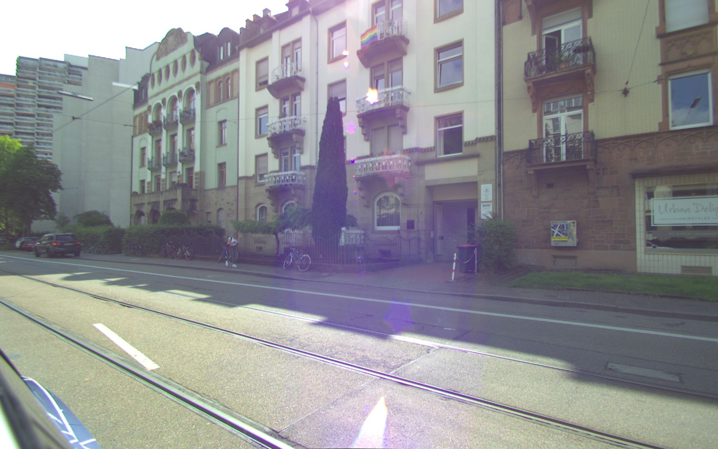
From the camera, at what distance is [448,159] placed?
18.1m

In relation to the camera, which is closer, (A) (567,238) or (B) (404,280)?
(B) (404,280)

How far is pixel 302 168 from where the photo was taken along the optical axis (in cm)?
2426

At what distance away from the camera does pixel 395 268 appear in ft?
54.7

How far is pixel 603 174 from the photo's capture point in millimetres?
14527

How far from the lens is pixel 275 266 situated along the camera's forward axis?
56.0 feet

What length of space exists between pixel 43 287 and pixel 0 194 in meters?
49.0

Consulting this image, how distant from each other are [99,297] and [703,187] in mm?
19453

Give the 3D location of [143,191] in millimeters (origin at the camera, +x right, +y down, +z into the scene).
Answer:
(-22791, -3347, 40554)

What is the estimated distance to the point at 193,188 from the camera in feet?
107

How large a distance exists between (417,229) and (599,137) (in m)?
8.57

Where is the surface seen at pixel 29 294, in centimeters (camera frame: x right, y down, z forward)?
(-829, 177, 955)

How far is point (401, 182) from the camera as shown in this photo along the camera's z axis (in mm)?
19006

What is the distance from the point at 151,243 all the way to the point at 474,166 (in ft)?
68.2

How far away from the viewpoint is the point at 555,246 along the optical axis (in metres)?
15.2

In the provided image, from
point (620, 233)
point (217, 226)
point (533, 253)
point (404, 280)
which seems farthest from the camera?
point (217, 226)

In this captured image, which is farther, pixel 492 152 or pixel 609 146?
pixel 492 152

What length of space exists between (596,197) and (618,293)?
21.8 ft

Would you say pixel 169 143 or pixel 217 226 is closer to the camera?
pixel 217 226

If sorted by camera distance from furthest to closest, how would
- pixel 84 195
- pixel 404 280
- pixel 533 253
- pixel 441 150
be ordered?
pixel 84 195, pixel 441 150, pixel 533 253, pixel 404 280

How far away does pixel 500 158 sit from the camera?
1704 cm

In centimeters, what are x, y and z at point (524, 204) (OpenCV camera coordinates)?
(747, -81, 1627)

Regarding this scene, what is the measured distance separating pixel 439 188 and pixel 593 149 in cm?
695
